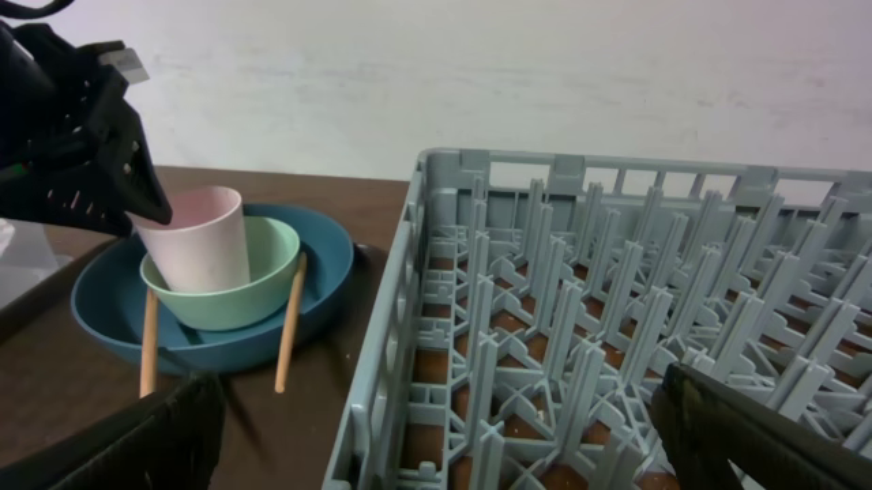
To move the pink cup to the centre of the picture, should it be slid right or left? -> right
To come at the pink cup from its side facing away from the gripper, should you approach it from its right or left, in the camera's view? -> left
On which side should I place a label so it stays clear of the grey rack at (567, 285), left or right? -> left
If you swept your gaze across the photo from one side edge to the other, which edge, right or left, should you start from to reach the grey rack at (567, 285) as late as possible? -> left
